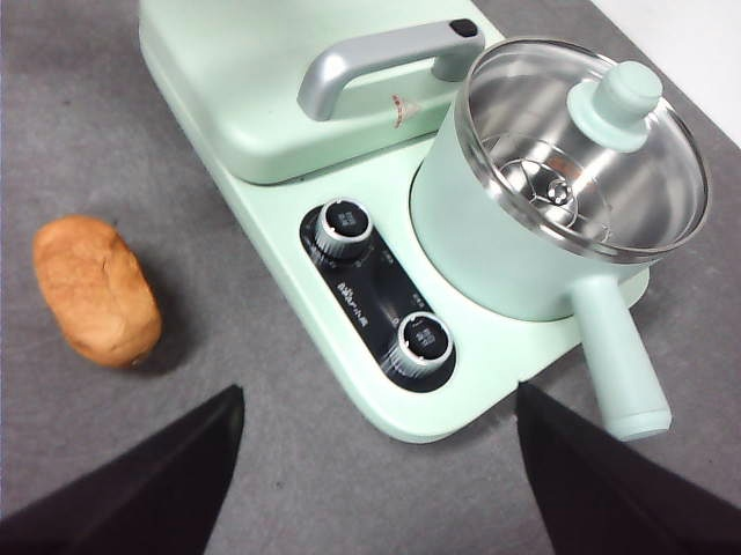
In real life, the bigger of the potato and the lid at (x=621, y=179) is the lid.
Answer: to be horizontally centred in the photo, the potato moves right.
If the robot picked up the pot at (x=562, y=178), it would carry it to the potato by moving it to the left in the frame.
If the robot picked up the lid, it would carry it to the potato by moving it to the left in the frame.
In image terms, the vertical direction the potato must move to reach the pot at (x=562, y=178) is up.
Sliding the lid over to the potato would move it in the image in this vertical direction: down.
